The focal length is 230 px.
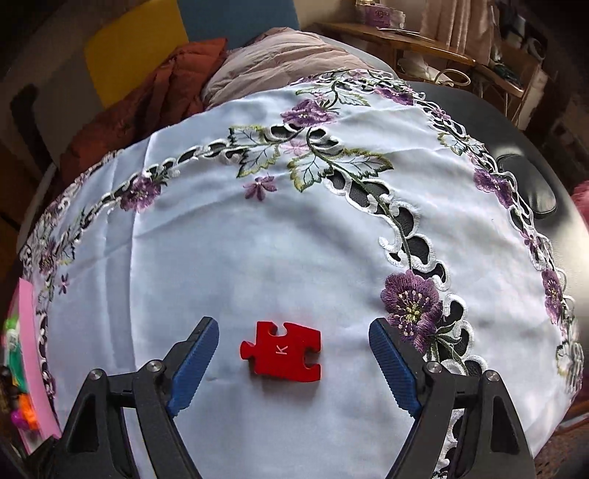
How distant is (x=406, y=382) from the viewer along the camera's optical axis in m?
0.07

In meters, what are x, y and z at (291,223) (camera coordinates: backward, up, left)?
(-0.166, 0.025, 0.001)

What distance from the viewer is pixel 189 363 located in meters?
0.08

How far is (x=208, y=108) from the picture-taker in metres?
0.37

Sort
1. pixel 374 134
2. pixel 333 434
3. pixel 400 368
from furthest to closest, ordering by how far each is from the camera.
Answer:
pixel 374 134
pixel 333 434
pixel 400 368

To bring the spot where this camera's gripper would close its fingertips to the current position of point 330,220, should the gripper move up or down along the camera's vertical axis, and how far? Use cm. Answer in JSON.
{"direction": "up", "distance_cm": 6.4}

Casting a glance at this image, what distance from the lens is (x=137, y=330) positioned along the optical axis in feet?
0.46

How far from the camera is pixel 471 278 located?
0.13 m

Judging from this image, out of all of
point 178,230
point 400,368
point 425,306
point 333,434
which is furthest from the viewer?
point 178,230

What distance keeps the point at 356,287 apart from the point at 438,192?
121 mm

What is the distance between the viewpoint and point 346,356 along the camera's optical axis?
12.4cm

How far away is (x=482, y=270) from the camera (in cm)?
13.2

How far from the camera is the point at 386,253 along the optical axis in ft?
0.49

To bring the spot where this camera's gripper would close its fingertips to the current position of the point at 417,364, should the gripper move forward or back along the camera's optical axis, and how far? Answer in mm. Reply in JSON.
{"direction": "back", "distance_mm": 58}

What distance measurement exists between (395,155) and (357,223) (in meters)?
0.09

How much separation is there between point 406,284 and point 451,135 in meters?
0.22

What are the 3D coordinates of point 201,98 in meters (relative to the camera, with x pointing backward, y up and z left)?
(-0.388, 0.360, 0.207)

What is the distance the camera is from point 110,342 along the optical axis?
0.14 meters

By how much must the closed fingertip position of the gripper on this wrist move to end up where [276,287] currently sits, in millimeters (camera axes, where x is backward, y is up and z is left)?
(-19, 17, 12)

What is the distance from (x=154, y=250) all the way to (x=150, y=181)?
0.321 feet

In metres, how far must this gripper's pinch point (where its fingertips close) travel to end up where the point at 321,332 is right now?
0.02

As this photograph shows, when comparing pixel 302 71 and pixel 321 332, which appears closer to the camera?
pixel 321 332

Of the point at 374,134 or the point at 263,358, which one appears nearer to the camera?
the point at 263,358

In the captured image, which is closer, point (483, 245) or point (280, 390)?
point (280, 390)

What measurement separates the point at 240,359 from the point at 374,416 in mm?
91

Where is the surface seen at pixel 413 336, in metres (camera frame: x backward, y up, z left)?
(-0.122, -0.049, -0.076)

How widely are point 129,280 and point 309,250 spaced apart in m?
0.16
